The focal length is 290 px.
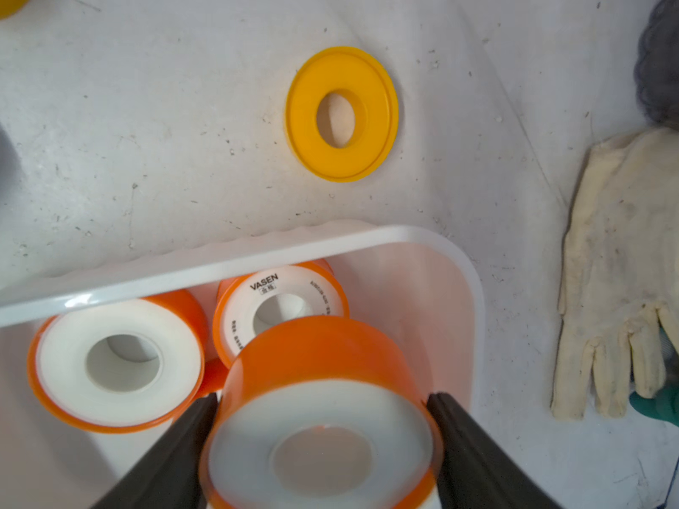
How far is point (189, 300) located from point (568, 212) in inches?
10.47

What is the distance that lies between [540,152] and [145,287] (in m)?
0.238

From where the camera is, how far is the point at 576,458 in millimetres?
338

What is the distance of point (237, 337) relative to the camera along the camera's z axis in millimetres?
143

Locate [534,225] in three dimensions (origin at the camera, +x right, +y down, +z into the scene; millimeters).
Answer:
(140, -20, 217)

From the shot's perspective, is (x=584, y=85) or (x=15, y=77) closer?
(x=15, y=77)

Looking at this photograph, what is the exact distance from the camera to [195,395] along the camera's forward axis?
146 mm

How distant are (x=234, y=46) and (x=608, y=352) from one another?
0.364m

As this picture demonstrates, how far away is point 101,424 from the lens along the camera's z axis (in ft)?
0.439

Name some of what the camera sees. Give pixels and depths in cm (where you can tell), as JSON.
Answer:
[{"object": "storage box", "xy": [199, 268], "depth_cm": 8.8}, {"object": "labelled orange spool", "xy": [281, 303]}, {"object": "held orange spool", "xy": [318, 444]}, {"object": "plain orange spool", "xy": [117, 362], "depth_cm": 14.0}]

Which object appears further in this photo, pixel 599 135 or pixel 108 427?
pixel 599 135

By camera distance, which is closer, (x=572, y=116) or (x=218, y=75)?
(x=218, y=75)

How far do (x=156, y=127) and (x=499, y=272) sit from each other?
235mm

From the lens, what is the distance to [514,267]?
0.224 metres

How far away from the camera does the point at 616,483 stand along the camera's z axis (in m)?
0.384

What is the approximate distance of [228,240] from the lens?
15.4 centimetres

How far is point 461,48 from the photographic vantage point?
0.163m

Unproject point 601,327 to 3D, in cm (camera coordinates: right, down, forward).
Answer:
(22.1, 5.8, 26.0)
